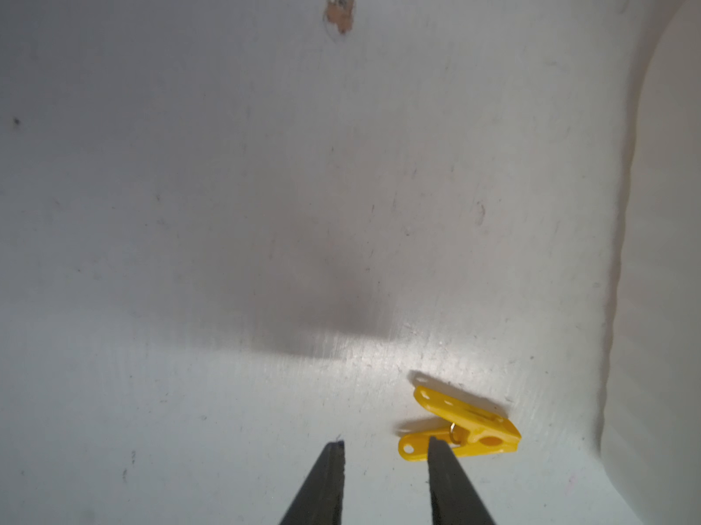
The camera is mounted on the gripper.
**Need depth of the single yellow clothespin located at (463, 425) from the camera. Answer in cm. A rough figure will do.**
13 cm

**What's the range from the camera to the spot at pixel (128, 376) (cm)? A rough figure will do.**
12 cm

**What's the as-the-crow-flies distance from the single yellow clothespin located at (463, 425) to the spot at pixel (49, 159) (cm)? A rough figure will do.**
18 cm

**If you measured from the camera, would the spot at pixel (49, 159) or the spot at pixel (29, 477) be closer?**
the spot at pixel (49, 159)

